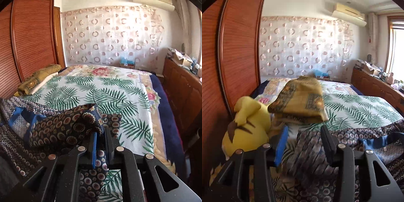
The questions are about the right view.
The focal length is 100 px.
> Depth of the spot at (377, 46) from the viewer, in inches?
57
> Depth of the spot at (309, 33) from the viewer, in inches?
64
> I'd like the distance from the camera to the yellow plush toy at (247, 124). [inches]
14
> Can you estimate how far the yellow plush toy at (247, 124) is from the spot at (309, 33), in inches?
79
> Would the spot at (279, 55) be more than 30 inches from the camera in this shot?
yep
